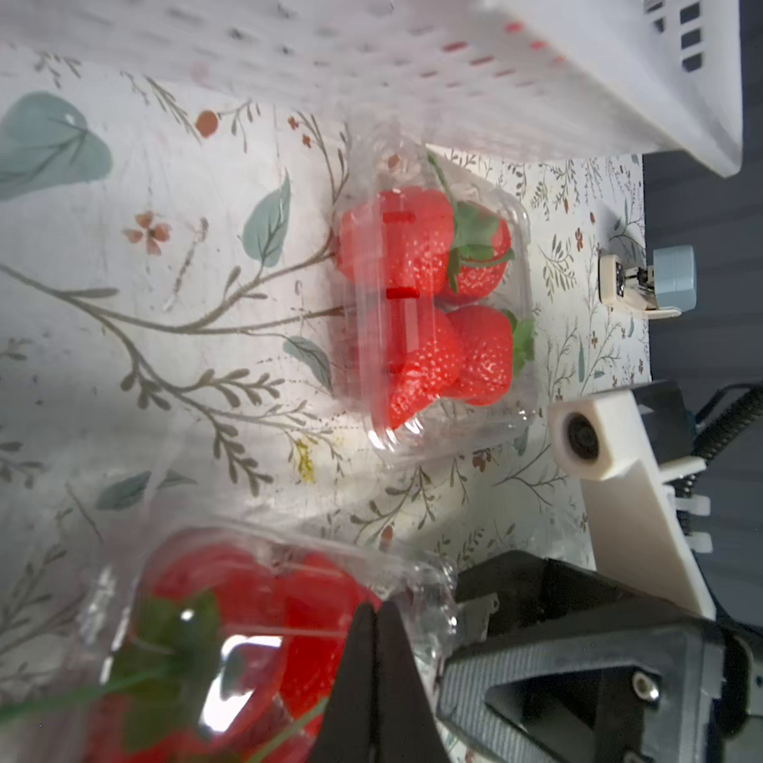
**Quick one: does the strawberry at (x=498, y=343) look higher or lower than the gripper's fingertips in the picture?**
higher

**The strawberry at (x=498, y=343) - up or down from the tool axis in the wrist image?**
up

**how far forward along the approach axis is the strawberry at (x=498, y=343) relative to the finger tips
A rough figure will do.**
roughly 4 inches

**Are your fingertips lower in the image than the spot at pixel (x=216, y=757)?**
no

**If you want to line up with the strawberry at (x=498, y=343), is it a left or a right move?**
right

